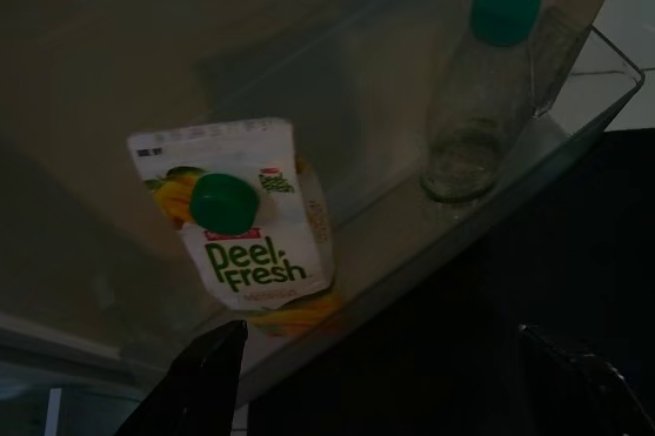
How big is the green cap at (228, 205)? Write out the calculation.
True size ≈ 2.0 cm
Endpoints: (192, 193), (255, 214)
Size in pixels = √((255 − 192)² + (214 − 193)²) = 66 px
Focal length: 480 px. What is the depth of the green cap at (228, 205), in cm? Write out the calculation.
Distance = focal length × true size ÷ size in pixels = 480 × 2.0 ÷ 66 = 14.5 cm
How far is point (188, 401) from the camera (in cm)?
7.6
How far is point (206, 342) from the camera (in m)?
0.097
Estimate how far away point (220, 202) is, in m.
0.147
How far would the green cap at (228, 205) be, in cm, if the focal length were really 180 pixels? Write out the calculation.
Distance = focal length × true size ÷ size in pixels = 180 × 2.0 ÷ 66 = 5.5 cm
